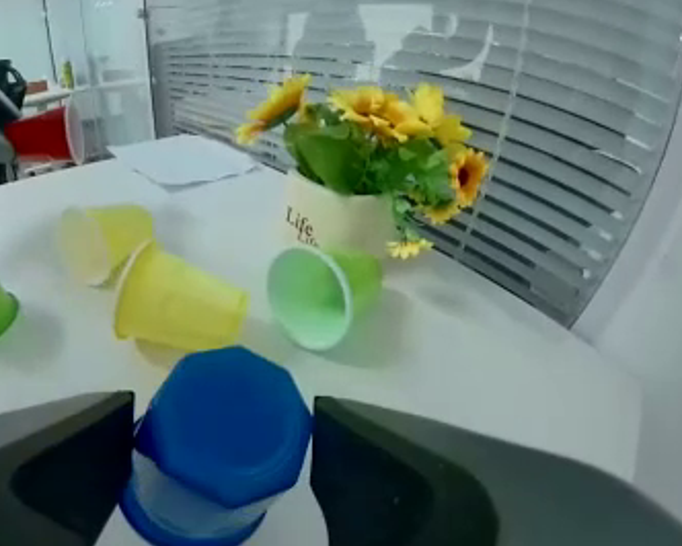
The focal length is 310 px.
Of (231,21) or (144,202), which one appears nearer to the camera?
(144,202)

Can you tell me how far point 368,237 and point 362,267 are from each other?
0.061 m

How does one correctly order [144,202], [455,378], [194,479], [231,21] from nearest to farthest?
[194,479] < [455,378] < [144,202] < [231,21]

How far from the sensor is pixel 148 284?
0.513ft

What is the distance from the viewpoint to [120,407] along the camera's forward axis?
6.7cm

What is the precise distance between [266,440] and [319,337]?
14.5 cm

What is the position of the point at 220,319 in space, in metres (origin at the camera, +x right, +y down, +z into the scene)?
(-0.071, 0.030, 0.179)

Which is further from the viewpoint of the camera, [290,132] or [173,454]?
[290,132]

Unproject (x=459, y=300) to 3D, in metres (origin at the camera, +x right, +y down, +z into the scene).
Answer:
(0.115, 0.027, 0.315)

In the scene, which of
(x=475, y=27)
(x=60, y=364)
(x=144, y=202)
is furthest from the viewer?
(x=144, y=202)

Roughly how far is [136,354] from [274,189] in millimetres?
319

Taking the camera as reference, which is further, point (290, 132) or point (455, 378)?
point (290, 132)

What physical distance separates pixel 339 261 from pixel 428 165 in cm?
10.5

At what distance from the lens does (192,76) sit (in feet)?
1.956

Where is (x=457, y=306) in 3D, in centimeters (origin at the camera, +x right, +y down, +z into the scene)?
(10.9, 3.2, 30.6)

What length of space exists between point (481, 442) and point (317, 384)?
0.150 meters

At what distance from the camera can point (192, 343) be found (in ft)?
0.580

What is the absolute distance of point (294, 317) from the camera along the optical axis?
0.782ft

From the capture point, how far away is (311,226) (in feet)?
0.951

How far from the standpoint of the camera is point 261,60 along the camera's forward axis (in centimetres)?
46.2

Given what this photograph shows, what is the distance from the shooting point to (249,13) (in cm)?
42.7

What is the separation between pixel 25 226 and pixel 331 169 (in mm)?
379

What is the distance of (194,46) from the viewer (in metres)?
0.545
